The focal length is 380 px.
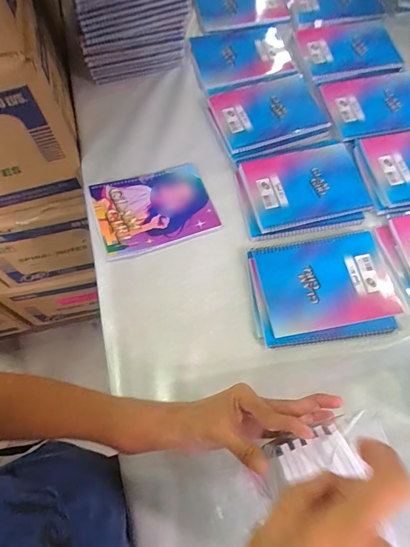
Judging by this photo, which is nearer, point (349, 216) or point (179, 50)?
point (349, 216)

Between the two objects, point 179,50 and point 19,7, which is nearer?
point 19,7

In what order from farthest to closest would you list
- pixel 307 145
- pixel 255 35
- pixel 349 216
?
pixel 255 35
pixel 307 145
pixel 349 216

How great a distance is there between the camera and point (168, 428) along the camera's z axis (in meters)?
0.367

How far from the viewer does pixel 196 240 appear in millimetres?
649

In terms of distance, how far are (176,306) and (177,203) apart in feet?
0.638

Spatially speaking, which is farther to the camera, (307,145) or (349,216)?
(307,145)

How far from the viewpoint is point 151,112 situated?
30.56 inches

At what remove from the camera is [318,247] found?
617mm

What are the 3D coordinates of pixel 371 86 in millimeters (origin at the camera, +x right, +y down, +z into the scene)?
(343, -385, 788)

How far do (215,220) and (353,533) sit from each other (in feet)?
1.778

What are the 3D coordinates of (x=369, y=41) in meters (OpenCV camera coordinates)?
(0.358, -0.504, 0.833)

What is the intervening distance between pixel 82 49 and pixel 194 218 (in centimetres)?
41.8

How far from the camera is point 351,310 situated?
569 millimetres

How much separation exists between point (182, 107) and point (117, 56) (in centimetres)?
16.7

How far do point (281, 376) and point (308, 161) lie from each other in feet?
1.313

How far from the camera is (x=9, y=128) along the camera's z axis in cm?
62.0

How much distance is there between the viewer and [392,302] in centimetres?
57.1

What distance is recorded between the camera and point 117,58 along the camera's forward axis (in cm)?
78.5

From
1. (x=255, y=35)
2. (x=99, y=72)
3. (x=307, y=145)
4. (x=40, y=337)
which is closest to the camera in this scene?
(x=307, y=145)

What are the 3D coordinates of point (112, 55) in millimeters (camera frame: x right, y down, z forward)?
(-187, -439, 773)

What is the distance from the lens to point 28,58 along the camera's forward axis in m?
0.544

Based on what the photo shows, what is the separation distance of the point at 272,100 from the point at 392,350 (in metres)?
0.520
